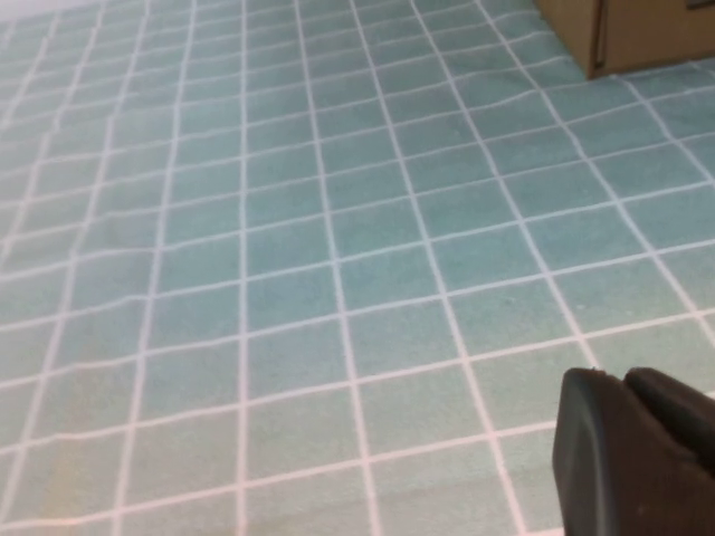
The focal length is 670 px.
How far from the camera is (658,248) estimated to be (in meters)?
0.307

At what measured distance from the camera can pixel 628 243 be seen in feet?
1.022

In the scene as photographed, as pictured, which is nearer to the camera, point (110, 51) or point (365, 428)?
point (365, 428)

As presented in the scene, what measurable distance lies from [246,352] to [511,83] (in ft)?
0.838

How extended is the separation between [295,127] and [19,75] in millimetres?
291

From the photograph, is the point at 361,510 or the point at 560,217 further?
the point at 560,217

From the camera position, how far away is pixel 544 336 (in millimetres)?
280

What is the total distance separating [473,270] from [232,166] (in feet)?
0.586

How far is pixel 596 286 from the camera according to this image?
0.296m

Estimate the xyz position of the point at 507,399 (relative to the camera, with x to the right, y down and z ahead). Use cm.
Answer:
(6.0, 4.7, 26.1)

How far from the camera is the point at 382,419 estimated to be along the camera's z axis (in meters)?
0.264

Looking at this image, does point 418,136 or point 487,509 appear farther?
point 418,136

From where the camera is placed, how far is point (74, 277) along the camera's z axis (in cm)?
36.4

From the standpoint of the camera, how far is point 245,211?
0.382 meters

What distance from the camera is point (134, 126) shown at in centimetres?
48.0

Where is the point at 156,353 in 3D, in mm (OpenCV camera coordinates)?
(-89, 35, 311)

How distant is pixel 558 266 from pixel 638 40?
0.183 meters

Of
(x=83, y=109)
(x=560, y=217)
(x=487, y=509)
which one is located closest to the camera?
(x=487, y=509)

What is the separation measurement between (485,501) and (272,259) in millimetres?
167

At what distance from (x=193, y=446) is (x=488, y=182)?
20.3 centimetres

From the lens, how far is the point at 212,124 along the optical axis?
0.464 meters

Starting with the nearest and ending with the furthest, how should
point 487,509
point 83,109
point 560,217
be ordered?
point 487,509 < point 560,217 < point 83,109

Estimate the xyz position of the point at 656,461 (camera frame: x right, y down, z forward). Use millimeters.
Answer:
(37, 23, 84)
